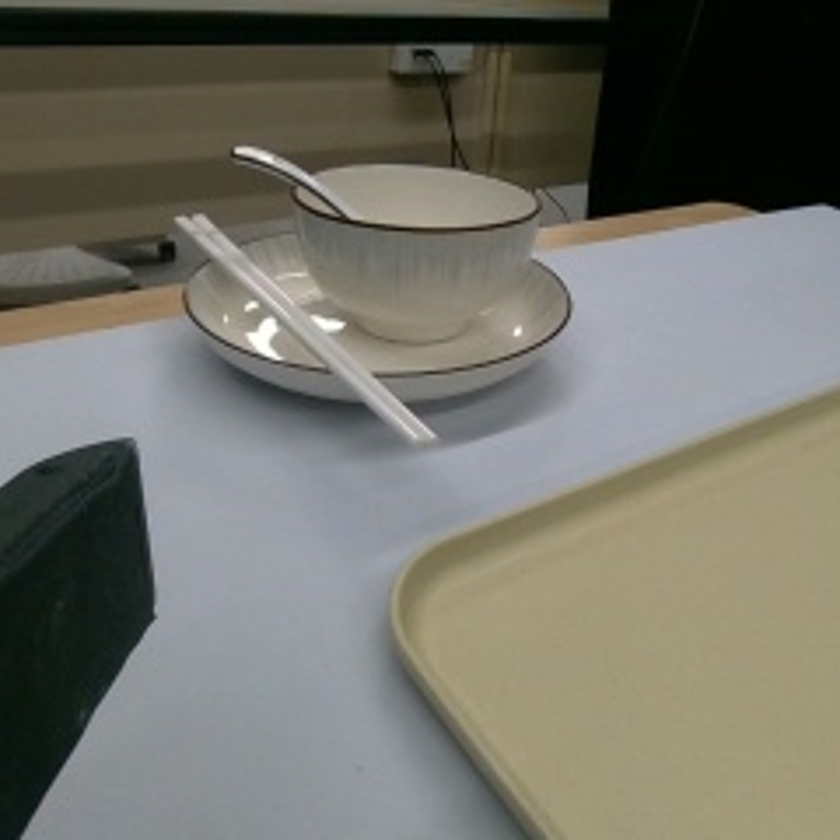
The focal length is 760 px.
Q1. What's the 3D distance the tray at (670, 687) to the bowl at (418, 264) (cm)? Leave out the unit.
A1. 18.7

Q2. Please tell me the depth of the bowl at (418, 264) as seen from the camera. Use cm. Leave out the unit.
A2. 31.1

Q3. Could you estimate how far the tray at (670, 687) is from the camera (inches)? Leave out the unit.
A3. 7.9

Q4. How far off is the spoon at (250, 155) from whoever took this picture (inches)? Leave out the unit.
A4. 13.3

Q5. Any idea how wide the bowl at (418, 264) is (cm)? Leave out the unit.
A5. 10.0

